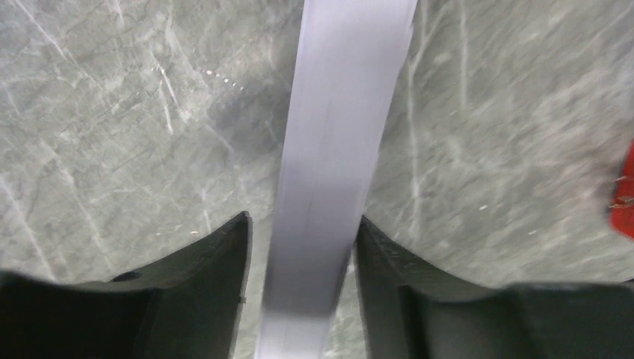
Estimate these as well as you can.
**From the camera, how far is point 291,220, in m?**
Roughly 0.118m from the viewpoint.

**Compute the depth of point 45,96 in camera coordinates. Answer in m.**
Close to 0.163m.

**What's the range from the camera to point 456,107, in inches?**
That's 7.1in.

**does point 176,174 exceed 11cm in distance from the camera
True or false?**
true

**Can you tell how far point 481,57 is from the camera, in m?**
It's roughly 0.170m from the lens.

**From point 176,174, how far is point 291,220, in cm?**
Estimated: 9.9cm.

